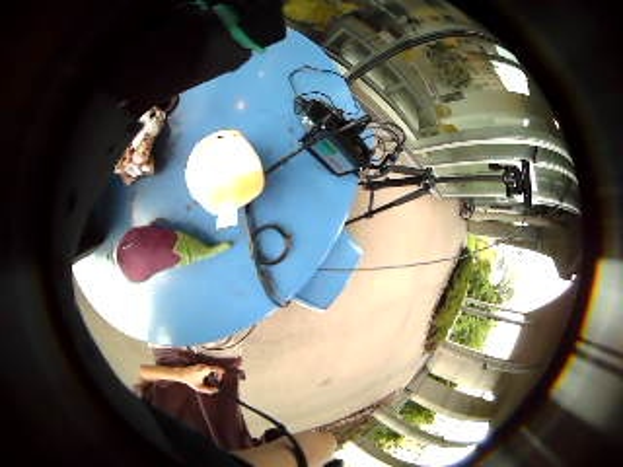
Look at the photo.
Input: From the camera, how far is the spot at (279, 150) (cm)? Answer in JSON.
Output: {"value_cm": 28.0}
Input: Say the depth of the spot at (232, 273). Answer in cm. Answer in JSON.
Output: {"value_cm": 26.3}
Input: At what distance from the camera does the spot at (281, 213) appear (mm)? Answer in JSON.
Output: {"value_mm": 303}
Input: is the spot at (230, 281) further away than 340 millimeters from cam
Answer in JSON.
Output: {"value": false}
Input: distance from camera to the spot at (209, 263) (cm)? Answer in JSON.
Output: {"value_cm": 23.7}
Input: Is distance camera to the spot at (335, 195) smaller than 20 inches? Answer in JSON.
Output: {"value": true}
